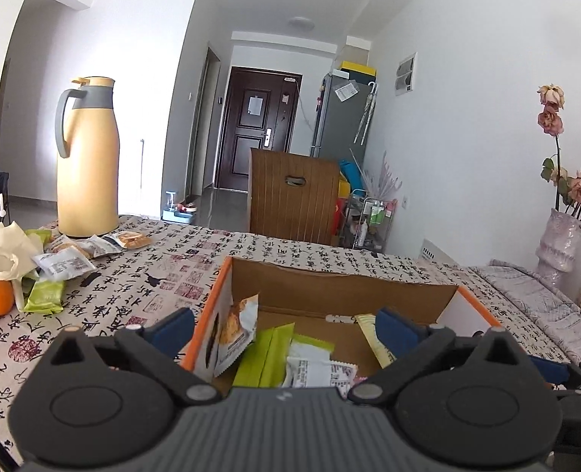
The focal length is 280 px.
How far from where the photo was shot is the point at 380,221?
6.381 feet

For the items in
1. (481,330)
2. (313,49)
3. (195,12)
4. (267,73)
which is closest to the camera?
(481,330)

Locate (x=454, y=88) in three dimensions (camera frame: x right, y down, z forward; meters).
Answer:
(0.947, -0.851, 1.273)

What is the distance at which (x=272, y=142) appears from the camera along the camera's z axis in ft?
14.90

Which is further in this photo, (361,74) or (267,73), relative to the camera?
(267,73)

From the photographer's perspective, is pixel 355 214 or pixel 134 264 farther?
pixel 355 214

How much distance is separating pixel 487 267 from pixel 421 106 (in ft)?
4.84

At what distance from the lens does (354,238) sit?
6.995ft

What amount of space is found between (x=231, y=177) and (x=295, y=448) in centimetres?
479.4

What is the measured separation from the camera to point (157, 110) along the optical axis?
2.25m

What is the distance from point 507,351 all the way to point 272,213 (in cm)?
107.5

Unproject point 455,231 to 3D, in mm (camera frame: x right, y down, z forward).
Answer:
(827, -27, 1249)

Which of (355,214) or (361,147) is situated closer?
(355,214)

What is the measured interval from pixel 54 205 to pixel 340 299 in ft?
11.63

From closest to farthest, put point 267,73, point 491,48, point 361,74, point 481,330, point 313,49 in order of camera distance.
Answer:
point 481,330, point 491,48, point 361,74, point 313,49, point 267,73

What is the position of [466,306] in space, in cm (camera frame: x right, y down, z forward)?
(24.2, 9.5, 32.7)

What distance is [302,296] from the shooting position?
1.144 ft

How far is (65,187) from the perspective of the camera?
0.40 m

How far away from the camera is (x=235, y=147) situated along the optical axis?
450.7cm

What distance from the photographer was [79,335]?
0.07 meters

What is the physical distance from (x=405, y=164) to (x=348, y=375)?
6.591 feet

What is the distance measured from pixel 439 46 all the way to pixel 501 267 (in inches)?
62.65

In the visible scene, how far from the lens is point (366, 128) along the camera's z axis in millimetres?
2850
